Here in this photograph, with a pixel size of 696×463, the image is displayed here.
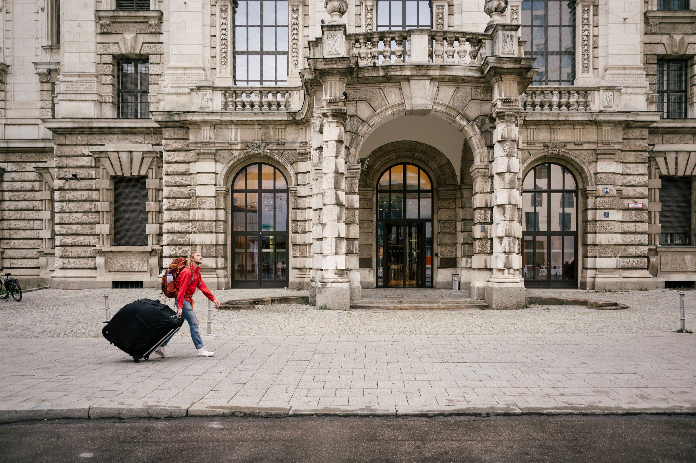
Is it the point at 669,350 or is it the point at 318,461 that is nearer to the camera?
the point at 318,461

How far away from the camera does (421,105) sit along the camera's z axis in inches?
552

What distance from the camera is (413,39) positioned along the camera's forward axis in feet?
45.2

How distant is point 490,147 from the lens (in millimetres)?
14266

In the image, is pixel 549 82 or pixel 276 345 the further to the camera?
pixel 549 82

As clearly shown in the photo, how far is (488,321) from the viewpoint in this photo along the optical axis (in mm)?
11305

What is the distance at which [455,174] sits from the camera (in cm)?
1878

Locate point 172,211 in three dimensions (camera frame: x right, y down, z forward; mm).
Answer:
(-6956, -794, 18672)

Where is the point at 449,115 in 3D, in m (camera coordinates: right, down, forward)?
(3.06, -3.50, 14.23)

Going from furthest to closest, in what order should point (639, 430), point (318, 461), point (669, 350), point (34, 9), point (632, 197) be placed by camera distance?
point (34, 9), point (632, 197), point (669, 350), point (639, 430), point (318, 461)

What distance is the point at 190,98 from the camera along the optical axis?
61.1 feet

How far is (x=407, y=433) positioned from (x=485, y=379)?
6.81ft

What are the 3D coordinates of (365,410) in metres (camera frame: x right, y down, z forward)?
(0.20, 1.95, 5.14)

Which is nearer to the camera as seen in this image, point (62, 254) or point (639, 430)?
point (639, 430)

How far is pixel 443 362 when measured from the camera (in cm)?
726

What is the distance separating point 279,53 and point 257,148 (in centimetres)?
436

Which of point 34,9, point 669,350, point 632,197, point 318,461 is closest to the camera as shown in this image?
point 318,461

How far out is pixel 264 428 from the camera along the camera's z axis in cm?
479

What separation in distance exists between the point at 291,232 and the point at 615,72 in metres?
14.2

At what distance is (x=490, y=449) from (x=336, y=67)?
38.1ft

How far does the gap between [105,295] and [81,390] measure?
5.56 metres

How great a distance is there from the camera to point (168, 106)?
18.6m

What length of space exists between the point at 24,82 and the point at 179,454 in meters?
24.9
